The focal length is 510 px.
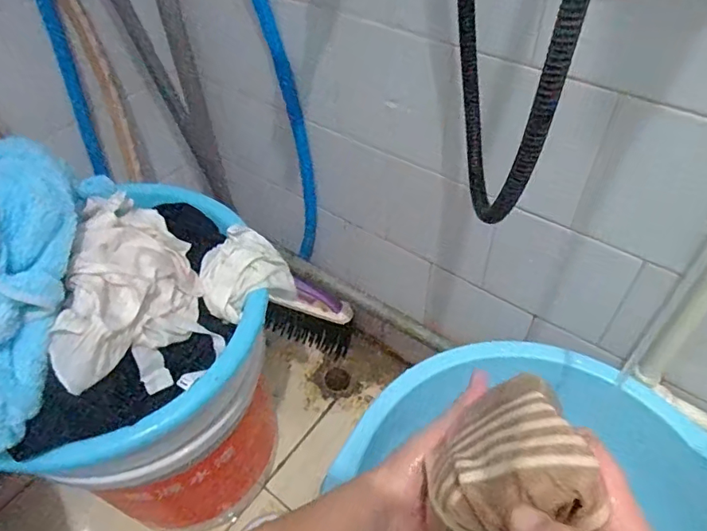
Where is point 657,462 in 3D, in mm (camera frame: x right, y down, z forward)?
(282, 182, 476)

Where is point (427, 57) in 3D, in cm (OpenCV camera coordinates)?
(7.3, -20.6, 50.8)

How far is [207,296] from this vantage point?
54.0cm

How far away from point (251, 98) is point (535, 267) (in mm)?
483

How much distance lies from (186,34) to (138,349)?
1.482ft

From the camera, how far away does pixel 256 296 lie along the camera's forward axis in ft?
1.723

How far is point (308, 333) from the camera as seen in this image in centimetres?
94.5

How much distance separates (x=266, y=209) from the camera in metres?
0.887

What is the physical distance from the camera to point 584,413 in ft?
1.704

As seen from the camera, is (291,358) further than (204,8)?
Yes

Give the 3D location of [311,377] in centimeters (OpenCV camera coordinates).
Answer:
(-7.5, 20.0, 91.8)

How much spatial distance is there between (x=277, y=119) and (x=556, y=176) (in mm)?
468

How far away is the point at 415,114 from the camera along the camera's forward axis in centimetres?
56.3

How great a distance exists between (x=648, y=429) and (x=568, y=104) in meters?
0.311

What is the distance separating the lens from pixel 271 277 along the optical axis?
549 mm

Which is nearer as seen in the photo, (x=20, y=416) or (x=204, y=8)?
(x=20, y=416)

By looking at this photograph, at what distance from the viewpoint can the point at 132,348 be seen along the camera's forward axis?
449 millimetres

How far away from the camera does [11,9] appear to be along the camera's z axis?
616 millimetres

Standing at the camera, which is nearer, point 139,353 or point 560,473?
point 560,473

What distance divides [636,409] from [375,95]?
16.72 inches

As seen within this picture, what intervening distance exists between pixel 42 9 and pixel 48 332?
41.6 centimetres

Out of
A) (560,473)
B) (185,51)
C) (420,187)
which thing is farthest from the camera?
(185,51)

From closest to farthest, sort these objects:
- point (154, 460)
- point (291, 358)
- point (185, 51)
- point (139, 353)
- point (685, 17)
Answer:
point (685, 17), point (139, 353), point (154, 460), point (185, 51), point (291, 358)
